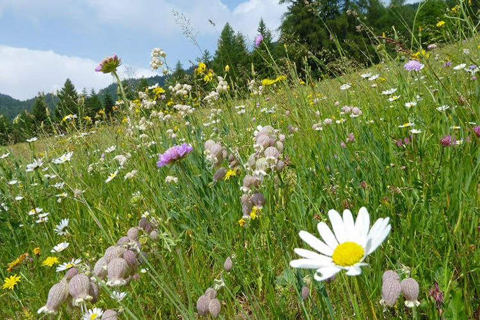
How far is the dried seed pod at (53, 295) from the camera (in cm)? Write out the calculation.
Endpoints: (64, 279), (40, 313)
Actual span ≈ 2.9 cm
Apparent span = √((64 - 40)² + (313 - 279)²) = 42 px
Focal length ≈ 410 px
Depth = focal length · actual span / apparent span = 410 · 2.9 / 42 = 28.3 cm
